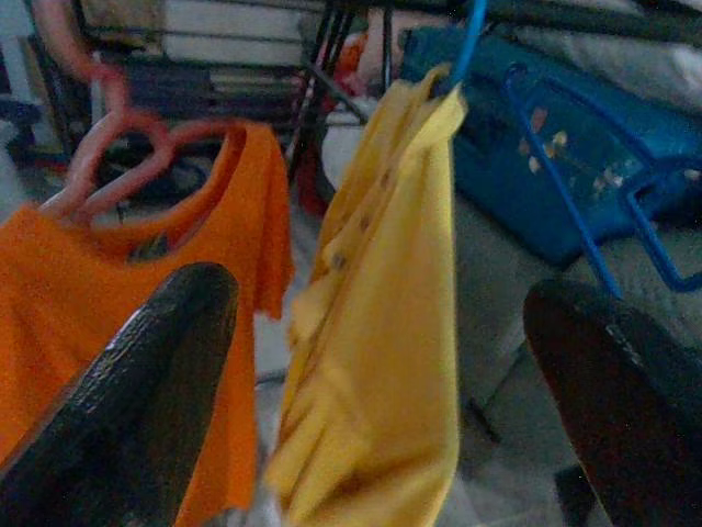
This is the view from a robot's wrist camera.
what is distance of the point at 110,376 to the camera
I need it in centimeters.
About 6.1cm.
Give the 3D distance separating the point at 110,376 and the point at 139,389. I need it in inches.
About 0.2in.
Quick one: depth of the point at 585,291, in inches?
About 3.4in.
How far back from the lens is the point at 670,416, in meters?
About 0.060m.
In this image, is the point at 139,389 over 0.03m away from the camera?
Yes.
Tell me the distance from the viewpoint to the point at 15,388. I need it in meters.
About 0.267m.
